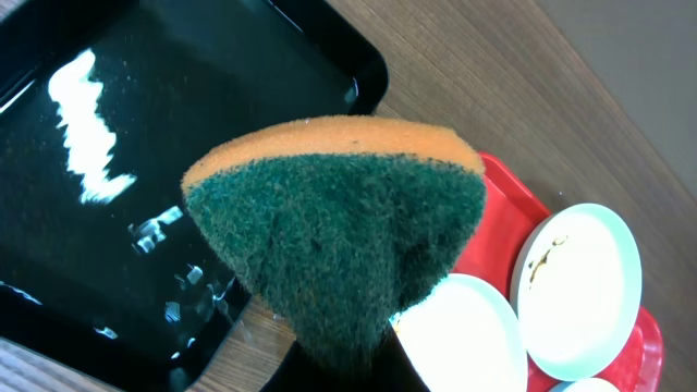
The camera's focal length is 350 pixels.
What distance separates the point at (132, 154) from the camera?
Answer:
22.8 centimeters
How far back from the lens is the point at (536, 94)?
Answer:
40.3 centimeters
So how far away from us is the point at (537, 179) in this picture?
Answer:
39.3 centimeters
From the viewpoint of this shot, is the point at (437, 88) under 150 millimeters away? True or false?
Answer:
False
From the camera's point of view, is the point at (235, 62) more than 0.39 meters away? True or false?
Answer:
False
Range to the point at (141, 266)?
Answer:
22.6 centimeters
